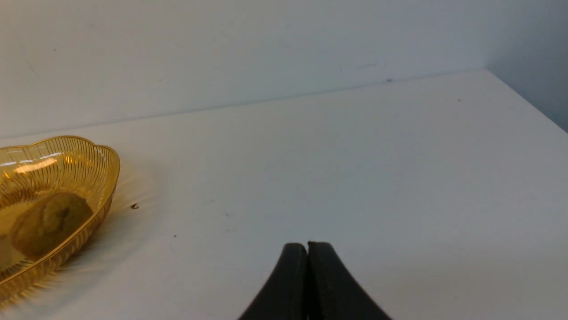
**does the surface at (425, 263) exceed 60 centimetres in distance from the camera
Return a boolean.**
false

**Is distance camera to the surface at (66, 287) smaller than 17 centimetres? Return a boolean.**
false

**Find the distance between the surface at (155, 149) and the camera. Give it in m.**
~0.50 metres

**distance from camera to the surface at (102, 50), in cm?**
~53 centimetres

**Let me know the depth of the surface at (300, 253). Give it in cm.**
~11 centimetres

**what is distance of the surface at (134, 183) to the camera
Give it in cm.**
~45 centimetres

